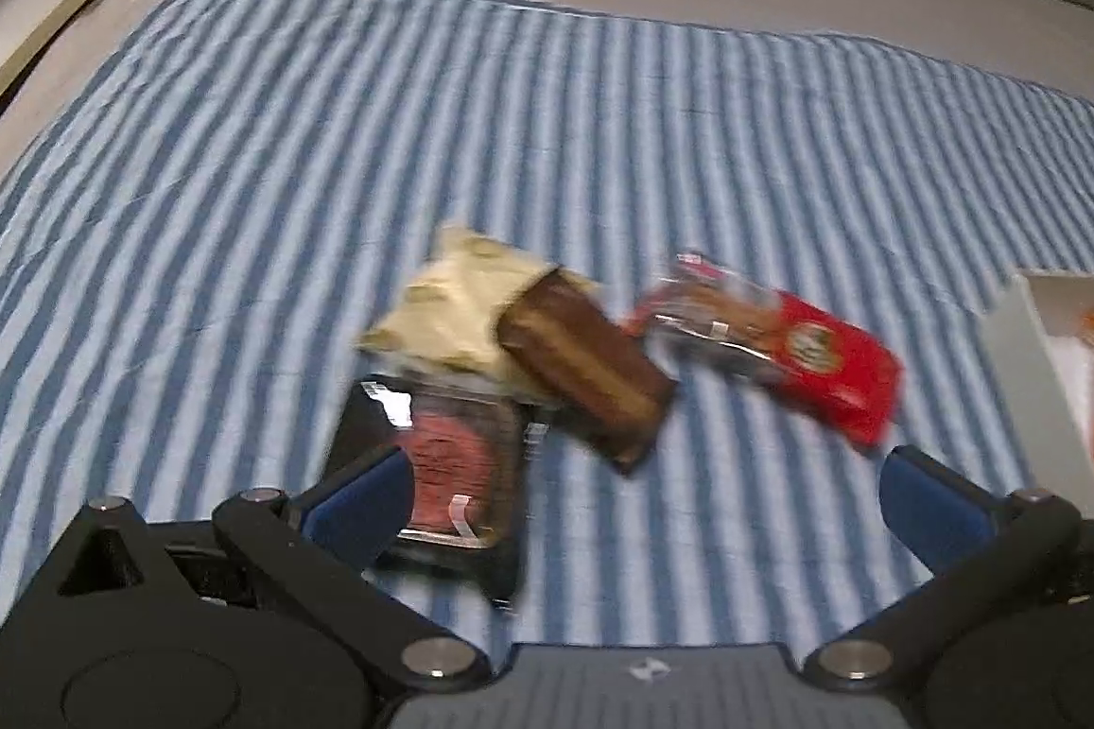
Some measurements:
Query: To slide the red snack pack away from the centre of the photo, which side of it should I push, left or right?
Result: left
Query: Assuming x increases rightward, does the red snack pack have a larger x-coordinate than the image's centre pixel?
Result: yes
